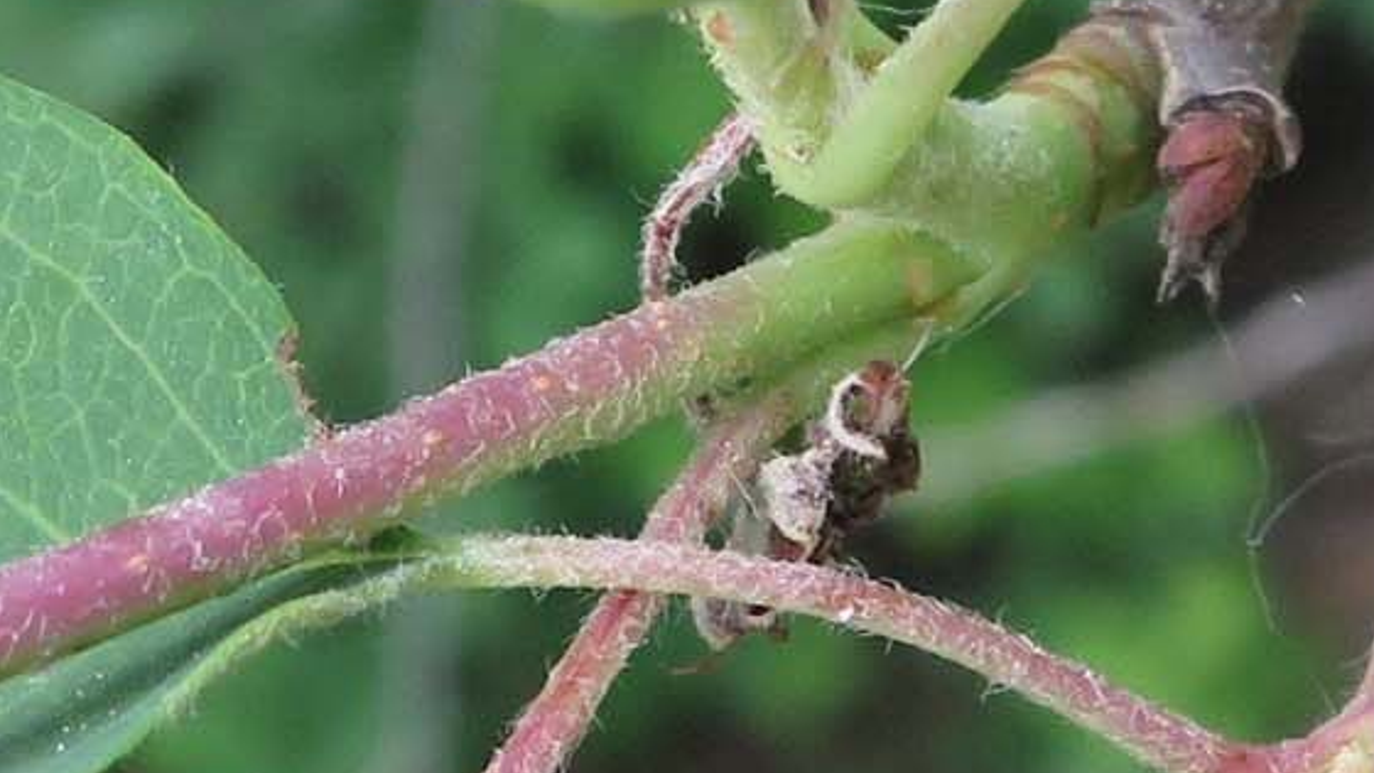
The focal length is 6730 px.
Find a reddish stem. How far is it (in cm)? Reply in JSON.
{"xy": [926, 634], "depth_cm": 10.0}
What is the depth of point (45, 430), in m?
0.11
